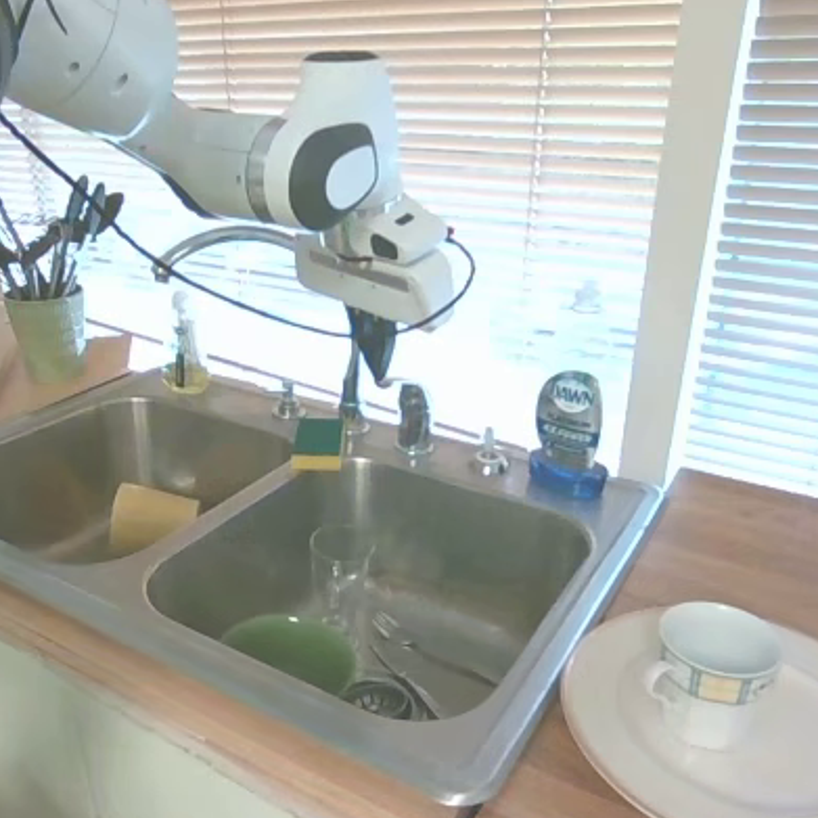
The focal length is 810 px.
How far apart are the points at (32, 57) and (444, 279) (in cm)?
44.4
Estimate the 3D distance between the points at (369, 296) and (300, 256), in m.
0.105
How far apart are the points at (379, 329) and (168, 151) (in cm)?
29.4
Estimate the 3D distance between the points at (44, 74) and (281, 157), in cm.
24.3
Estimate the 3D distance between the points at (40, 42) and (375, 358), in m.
0.528
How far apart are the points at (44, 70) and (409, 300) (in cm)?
42.5
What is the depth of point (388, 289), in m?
0.815
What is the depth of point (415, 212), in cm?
78.7
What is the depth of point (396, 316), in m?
0.828
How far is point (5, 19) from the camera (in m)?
0.369
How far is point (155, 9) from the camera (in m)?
0.493
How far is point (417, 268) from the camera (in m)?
0.771
